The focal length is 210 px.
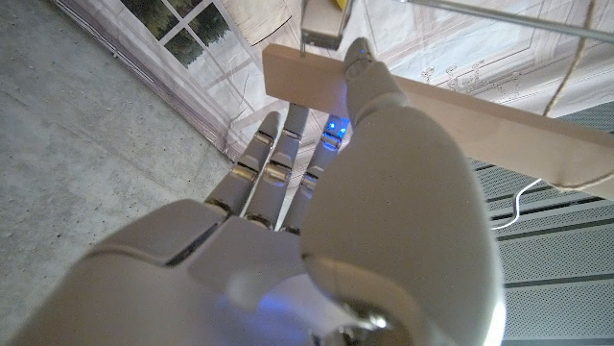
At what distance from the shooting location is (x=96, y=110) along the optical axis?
1.624 feet

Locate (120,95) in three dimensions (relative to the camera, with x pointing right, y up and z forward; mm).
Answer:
(-490, 202, 548)

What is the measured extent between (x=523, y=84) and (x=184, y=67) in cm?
82.7

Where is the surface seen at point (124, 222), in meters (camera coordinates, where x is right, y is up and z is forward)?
(-0.429, -0.089, 0.490)

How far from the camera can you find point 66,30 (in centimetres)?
48.2

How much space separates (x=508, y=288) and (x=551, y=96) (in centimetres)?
90.0

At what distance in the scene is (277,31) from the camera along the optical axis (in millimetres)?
460

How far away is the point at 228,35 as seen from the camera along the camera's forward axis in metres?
0.471

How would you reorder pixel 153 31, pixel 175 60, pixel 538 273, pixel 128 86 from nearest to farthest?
pixel 153 31 → pixel 175 60 → pixel 128 86 → pixel 538 273

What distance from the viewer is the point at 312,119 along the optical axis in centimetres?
64.3

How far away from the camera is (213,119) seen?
65.7cm

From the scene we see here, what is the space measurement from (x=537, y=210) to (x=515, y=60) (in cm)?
98.3

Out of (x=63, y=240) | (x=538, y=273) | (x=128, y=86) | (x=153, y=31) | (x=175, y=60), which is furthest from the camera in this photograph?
(x=538, y=273)

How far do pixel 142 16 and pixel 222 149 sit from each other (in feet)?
1.232

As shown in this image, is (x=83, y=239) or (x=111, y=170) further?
(x=111, y=170)

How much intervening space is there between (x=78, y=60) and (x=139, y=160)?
0.768 ft

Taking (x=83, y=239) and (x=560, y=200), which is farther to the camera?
(x=560, y=200)

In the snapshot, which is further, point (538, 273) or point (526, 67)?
point (538, 273)

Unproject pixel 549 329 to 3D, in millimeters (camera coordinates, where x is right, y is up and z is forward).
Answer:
(1028, -592, 921)

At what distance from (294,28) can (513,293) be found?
54.82 inches

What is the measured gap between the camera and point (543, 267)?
3.265ft

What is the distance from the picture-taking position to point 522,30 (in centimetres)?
44.0

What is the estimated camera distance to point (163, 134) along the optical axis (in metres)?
0.631
